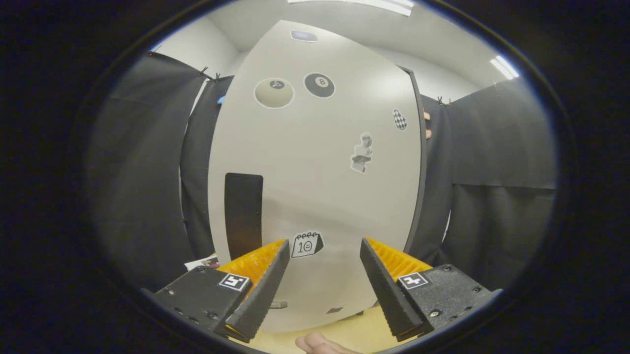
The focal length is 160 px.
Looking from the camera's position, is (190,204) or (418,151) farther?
(190,204)

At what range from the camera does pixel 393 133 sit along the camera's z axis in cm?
25.0

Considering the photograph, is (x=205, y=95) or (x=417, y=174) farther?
(x=205, y=95)

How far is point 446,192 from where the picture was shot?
82.6 cm

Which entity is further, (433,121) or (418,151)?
(433,121)

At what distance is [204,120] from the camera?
787mm

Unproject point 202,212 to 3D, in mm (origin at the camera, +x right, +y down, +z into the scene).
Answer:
(-686, 228, 715)

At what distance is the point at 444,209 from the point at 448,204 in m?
0.052

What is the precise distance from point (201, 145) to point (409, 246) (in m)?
1.142

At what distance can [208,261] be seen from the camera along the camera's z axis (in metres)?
0.466

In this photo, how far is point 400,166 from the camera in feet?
0.867

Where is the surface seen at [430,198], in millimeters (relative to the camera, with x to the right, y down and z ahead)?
(723, 152, 841)

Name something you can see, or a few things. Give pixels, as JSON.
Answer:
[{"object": "pale shoe cabinet door", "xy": [315, 187]}, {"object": "dark vertical handle", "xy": [243, 214]}, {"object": "eight-ball", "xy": [320, 85]}, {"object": "calendar", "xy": [307, 244]}]

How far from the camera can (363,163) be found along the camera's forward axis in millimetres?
222

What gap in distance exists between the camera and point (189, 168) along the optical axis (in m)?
0.727

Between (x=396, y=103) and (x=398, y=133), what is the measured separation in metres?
0.077

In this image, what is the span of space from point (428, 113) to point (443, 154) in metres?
0.348

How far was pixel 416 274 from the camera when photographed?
0.070 metres
